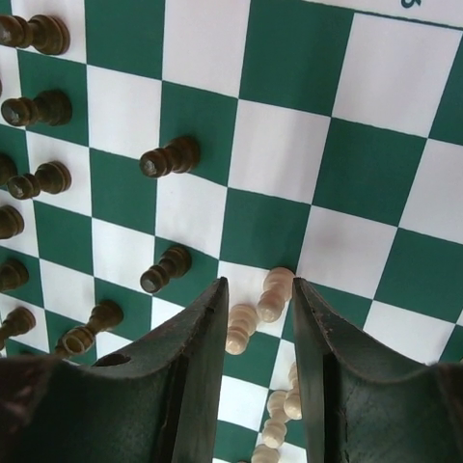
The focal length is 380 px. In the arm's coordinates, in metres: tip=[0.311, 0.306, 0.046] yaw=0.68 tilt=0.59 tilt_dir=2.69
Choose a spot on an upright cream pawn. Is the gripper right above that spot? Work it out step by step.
Upright cream pawn: at (276, 292)
Going straight down, the gripper lands at: (278, 257)
Gap right in the image ≈ 0.002 m
Gap up in the image ≈ -0.010 m
Image right, in the arm's axes = (cos(yaw), sin(yaw)) = (cos(0.68), sin(0.68)) = (0.778, 0.629)
Image up, in the arm's axes = (-sin(yaw), cos(yaw)) = (-0.629, 0.778)
Move = gap right * image right + gap up * image up = 0.002 * (0.778, 0.629) + (-0.010) * (-0.629, 0.778) = (0.008, -0.007) m
New position = tip + move = (0.311, 0.306) + (0.008, -0.007) = (0.319, 0.299) m
Distance to move = sqrt(0.008^2 + (-0.007)^2) = 0.011 m
Lined up (within 0.02 m)? 0.011 < 0.02, so yes
